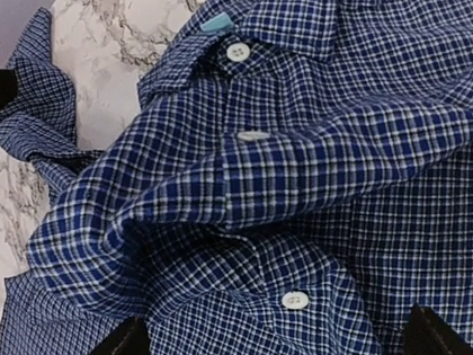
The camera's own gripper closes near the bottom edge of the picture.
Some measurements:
<question>Please report the distance between the fingertips and the white button seen at (296, 299). (in inches) Round it.</question>
<answer>3 inches</answer>
<question>need to line the fingers up with the garment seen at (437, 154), which way, left or right?</question>
<answer>right</answer>
<question>Looking through the gripper camera, what's the vertical distance between the gripper's aim line and the garment? (in inches) Round it.</question>
<answer>up by 1 inch</answer>
<question>camera to the garment distance pls
(in inches) Round it.</question>
<answer>5 inches</answer>
